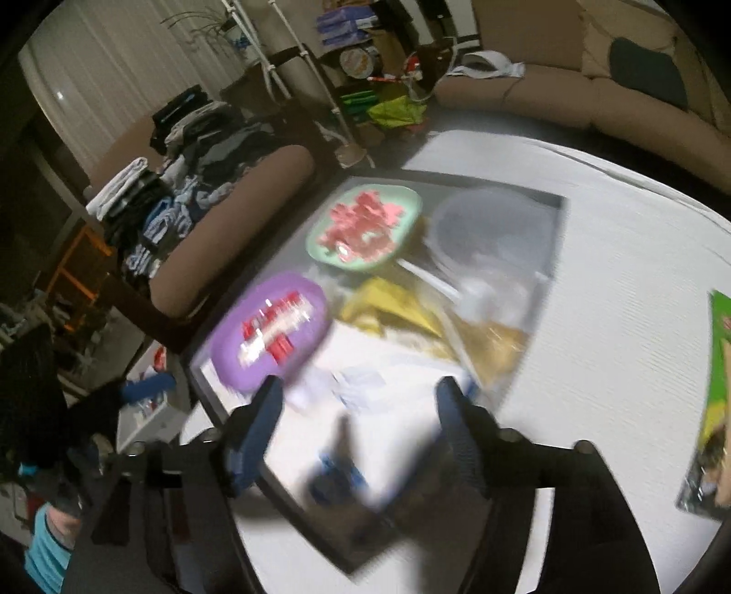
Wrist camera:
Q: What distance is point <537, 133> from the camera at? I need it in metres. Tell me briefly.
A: It's 0.671 meters away.
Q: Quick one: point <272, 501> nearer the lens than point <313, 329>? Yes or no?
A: yes
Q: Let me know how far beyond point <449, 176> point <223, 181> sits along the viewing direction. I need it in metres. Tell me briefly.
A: 0.532 meters, approximately.
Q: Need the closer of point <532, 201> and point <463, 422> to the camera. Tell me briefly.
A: Pretty sure it's point <463, 422>.
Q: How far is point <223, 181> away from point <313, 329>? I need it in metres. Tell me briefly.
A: They're about 0.813 meters apart.
